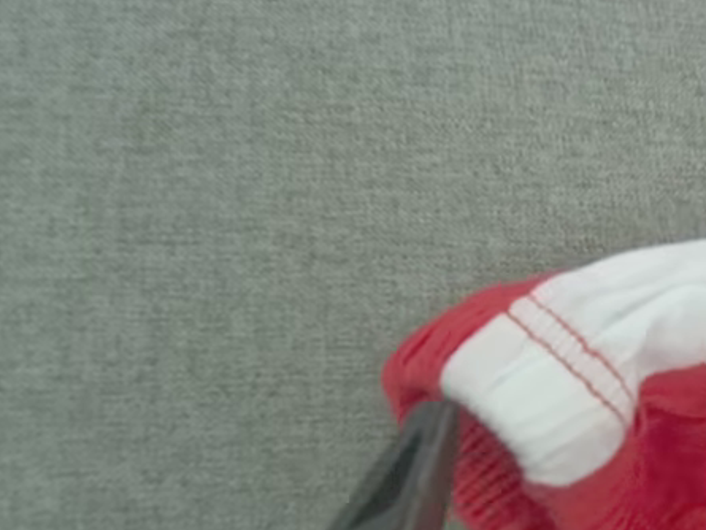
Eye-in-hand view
From the surface at (116,322) to the surface at (525,143) it is 7.3 centimetres.
The straight-line distance between the surface at (435,40) and the surface at (176,59) is 4.5 centimetres.
Looking through the camera, the surface at (308,107) is about 14.6 centimetres away.
Along the camera's viewing axis, the surface at (525,143) is 14.1 centimetres out.
The estimated depth of the surface at (116,322) from the camera is 13.4 centimetres.
